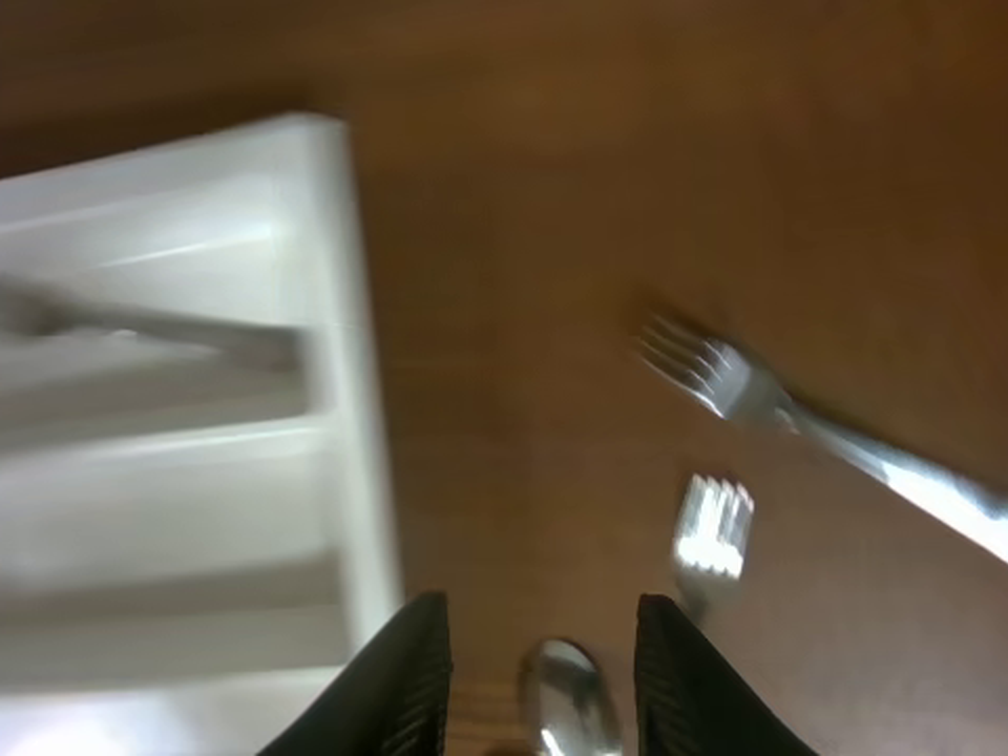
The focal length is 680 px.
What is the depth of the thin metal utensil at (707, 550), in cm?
28.7
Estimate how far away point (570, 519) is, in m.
0.301
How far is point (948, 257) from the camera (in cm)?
27.4
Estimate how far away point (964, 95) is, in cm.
27.1
